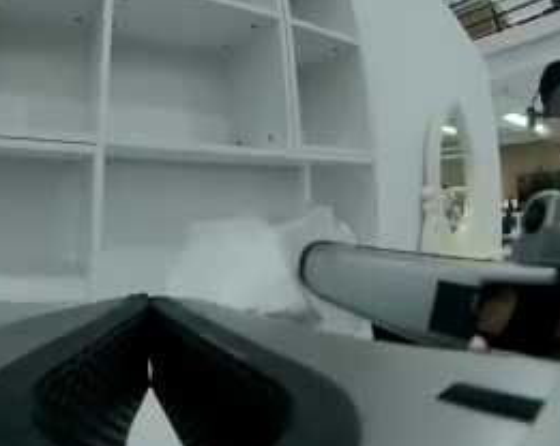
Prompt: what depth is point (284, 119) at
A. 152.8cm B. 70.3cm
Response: B

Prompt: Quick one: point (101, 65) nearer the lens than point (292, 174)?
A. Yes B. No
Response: A

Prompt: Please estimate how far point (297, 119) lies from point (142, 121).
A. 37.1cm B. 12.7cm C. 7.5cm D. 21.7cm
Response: A

